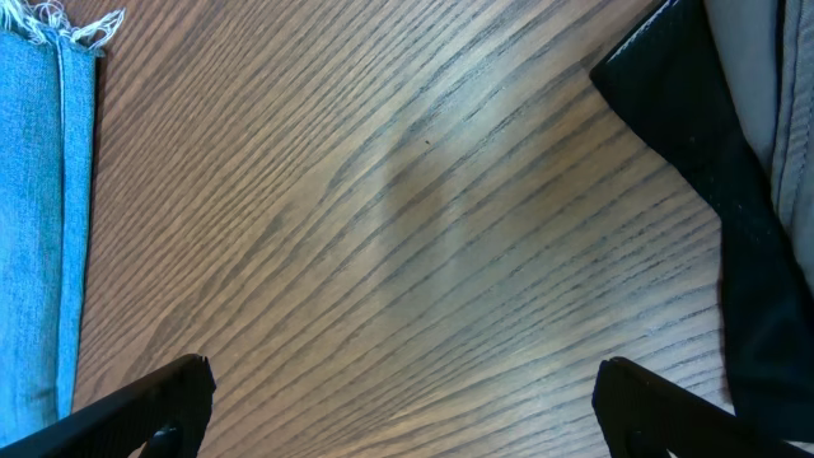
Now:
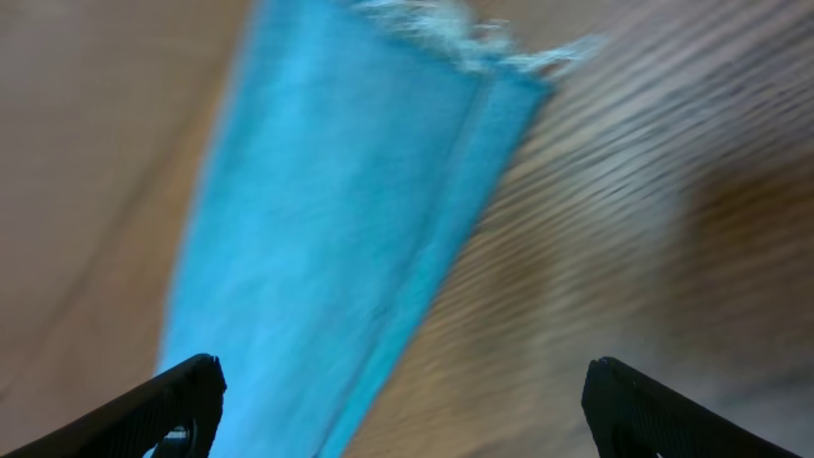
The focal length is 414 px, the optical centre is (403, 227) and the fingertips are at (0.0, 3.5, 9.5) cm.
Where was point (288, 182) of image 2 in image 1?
out of view
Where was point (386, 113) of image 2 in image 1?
out of view
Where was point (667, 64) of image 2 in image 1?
[161, 30]
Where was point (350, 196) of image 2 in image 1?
out of view
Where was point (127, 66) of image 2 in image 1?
out of view
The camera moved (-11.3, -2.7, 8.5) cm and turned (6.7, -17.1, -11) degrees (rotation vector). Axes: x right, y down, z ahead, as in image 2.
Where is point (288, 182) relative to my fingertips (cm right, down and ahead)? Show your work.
Match in image 1: out of view, so can't triangulate
Estimated depth: about 22.4 cm
Right of the camera = (x - centre x) * depth / focal length = (288 - 403) * 22.4 / 414 = -6.2 cm
Down from the camera = (y - centre y) * depth / focal length = (182 - 227) * 22.4 / 414 = -2.4 cm
From the fingertips = (right, down, depth) - fingertips = (-6.2, -2.4, 22.4) - (0.0, 3.5, 9.5) = (-6.2, -5.9, 12.9) cm
Between the fingers? no
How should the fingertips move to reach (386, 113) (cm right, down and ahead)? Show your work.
Match in image 1: out of view, so can't triangulate
Estimated depth: about 18.3 cm
Right of the camera = (x - centre x) * depth / focal length = (386 - 403) * 18.3 / 414 = -0.8 cm
Down from the camera = (y - centre y) * depth / focal length = (113 - 227) * 18.3 / 414 = -5.0 cm
From the fingertips = (right, down, depth) - fingertips = (-0.8, -5.0, 18.3) - (0.0, 3.5, 9.5) = (-0.8, -8.5, 8.8) cm
Between the fingers? no
